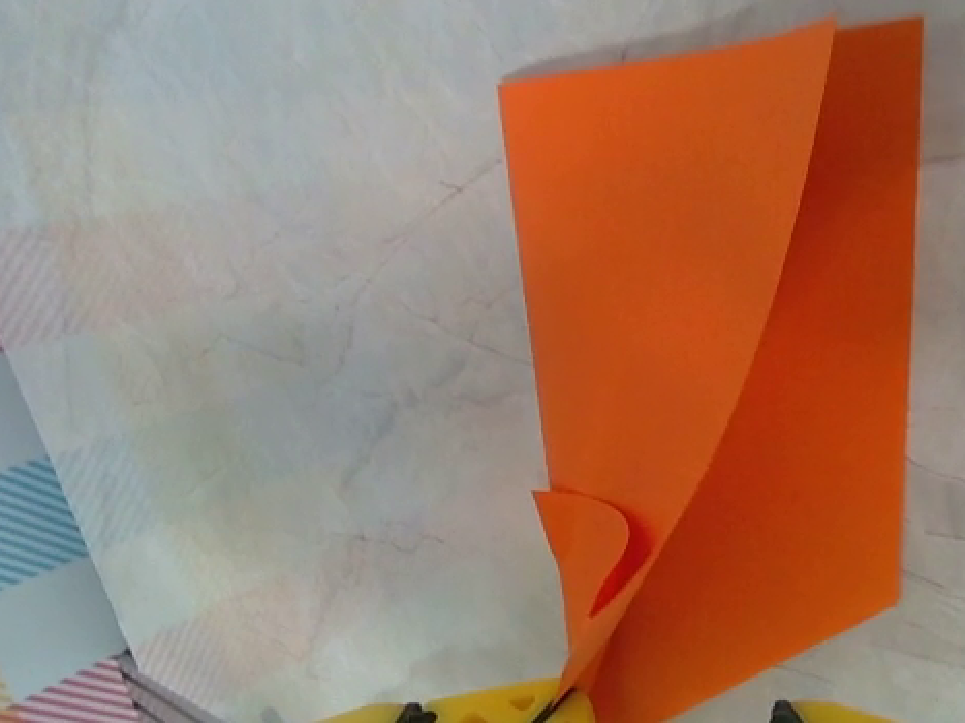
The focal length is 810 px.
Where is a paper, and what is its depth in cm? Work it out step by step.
Position in the image: (713, 201)
Edge pixels: (710, 53), (768, 666)
Apparent size = √((768 - 710)² + (666 - 53)²) = 616 px
Physical size ≈ 12.8 cm
Depth = focal length · physical size / apparent size = 810 · 12.8 / 616 = 16.8 cm
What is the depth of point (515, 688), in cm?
19.9
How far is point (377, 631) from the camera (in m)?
0.320
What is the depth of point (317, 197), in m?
0.246
